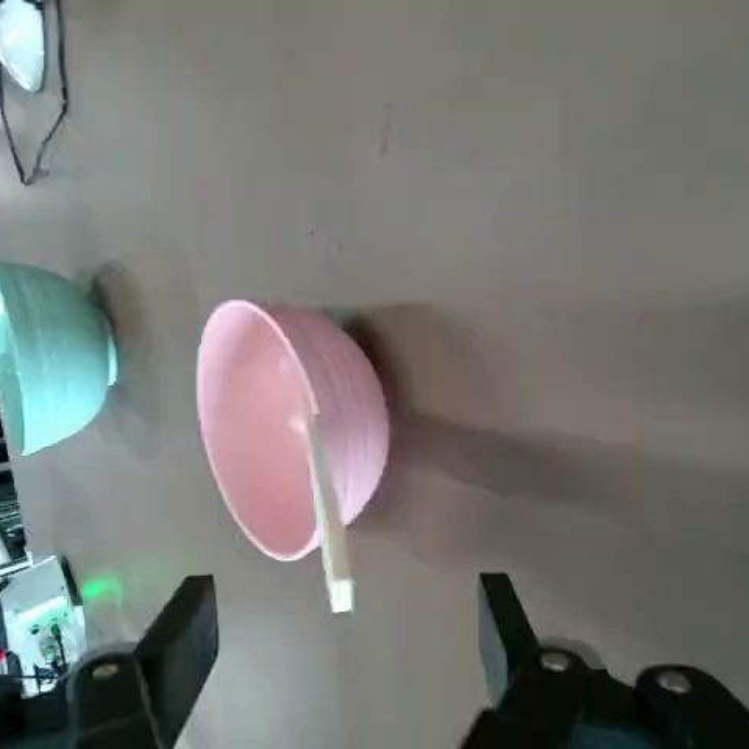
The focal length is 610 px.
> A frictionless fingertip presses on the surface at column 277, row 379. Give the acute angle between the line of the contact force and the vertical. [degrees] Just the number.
48
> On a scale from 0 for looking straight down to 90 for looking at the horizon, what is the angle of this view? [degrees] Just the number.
53
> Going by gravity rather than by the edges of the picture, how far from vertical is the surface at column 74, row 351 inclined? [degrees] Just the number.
26
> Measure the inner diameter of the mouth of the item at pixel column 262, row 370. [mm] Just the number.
113
